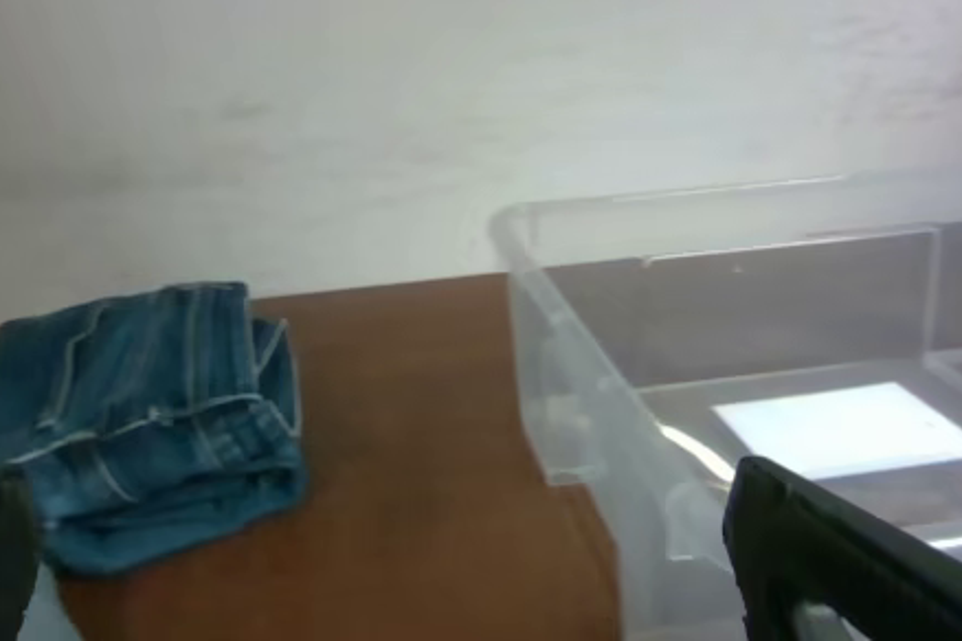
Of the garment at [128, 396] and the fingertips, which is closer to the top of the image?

The garment at [128, 396] is nearer the top of the image than the fingertips.

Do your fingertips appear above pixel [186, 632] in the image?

Yes.

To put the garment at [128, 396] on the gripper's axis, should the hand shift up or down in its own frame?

The gripper should go down.

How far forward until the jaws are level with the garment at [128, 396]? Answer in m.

That'd be 0.250 meters.

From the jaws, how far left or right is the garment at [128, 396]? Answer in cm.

Probably 14.3 centimeters left.

